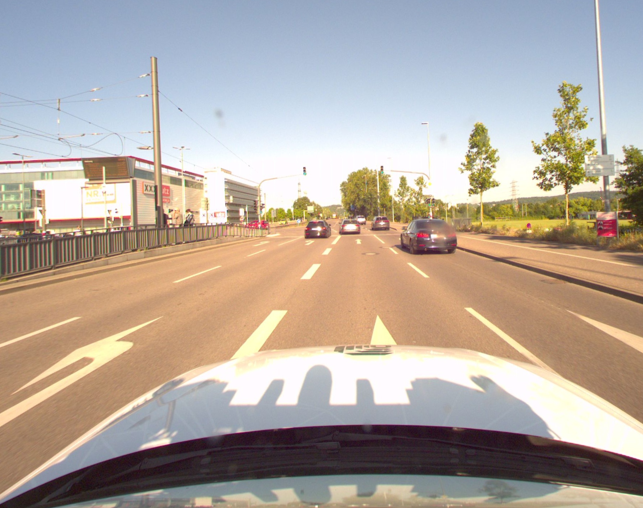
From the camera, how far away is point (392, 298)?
6.65 metres

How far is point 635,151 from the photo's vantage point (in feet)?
122

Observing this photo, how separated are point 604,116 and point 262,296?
1315 centimetres

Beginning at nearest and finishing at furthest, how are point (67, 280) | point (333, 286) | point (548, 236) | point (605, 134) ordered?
1. point (333, 286)
2. point (67, 280)
3. point (605, 134)
4. point (548, 236)

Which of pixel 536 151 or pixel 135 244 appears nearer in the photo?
pixel 135 244

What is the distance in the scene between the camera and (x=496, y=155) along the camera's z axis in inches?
1031

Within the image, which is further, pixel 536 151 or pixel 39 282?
pixel 536 151

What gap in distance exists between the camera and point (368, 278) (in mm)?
8842

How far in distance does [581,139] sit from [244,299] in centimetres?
1647

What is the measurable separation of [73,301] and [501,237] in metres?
17.9

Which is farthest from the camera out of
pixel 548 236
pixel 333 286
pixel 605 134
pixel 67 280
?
pixel 548 236

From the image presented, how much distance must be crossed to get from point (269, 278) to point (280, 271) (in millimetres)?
1436

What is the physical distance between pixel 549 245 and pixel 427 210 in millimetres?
37108

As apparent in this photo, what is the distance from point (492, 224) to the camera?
896 inches

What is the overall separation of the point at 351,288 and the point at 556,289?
13.8ft

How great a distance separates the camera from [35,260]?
992 centimetres

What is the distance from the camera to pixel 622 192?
125ft

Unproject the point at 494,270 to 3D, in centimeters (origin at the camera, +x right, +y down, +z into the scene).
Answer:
(472, 45, 913)

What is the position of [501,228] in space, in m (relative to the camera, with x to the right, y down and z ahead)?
(11.84, -1.60, 21.74)

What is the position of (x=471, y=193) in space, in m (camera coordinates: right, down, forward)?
(12.56, -4.94, 27.55)

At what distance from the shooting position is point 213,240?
69.9 ft

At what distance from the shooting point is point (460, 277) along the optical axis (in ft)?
27.5
